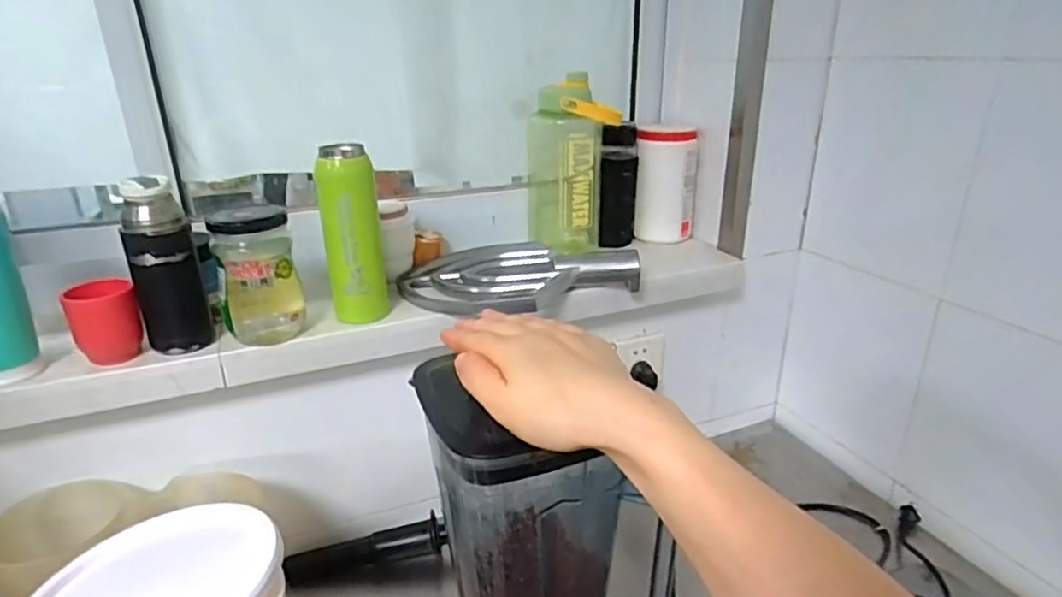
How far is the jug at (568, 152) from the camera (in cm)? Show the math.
Endpoints: (585, 72), (550, 248)
Real size: about 28.1 cm
Size in the image = sqrt((585 - 550)^2 + (248 - 72)^2) = 179 px
Focal length: about 620 px
Depth = focal length * real size / size in the image = 620 * 28.1 / 179 = 97.3 cm
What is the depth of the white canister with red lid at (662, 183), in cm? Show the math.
Endpoints: (668, 125), (665, 243)
Real size: about 20.1 cm
Size in the image = sqrt((668 - 665)^2 + (243 - 125)^2) = 118 px
Depth = focal length * real size / size in the image = 620 * 20.1 / 118 = 105.6 cm
